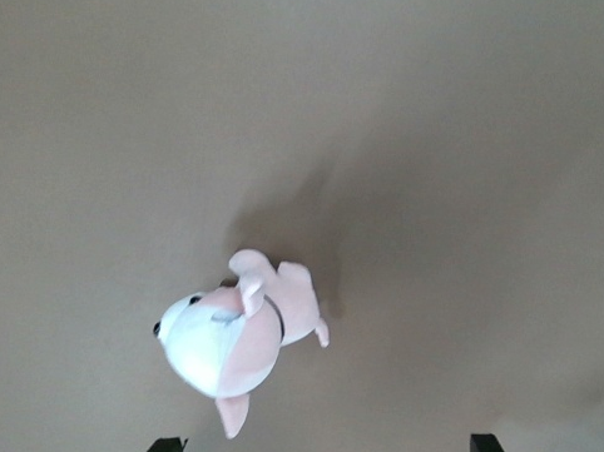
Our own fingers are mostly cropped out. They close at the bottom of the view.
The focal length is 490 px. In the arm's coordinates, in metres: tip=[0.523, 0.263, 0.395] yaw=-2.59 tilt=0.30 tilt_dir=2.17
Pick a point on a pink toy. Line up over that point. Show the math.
Pink toy: at (223, 336)
Going straight down, the gripper lands at: (339, 170)
Offset right in the picture ≈ -0.102 m
Offset up in the picture ≈ -0.106 m
Picture right, in the arm's axes = (cos(yaw), sin(yaw)) = (cos(-2.59), sin(-2.59)) = (-0.852, -0.524)
Picture up, in the arm's axes = (-sin(yaw), cos(yaw)) = (0.524, -0.852)
Move = offset right · picture right + offset up · picture up = -0.102 · (-0.852, -0.524) + (-0.106) · (0.524, -0.852) = (0.031, 0.144) m
New position = tip + move = (0.523, 0.263) + (0.031, 0.144) = (0.554, 0.407) m
Distance to move = √(0.031² + 0.144²) = 0.147 m
Lined up before moving (within 0.02 m)? 0.147 ≥ 0.02, so no
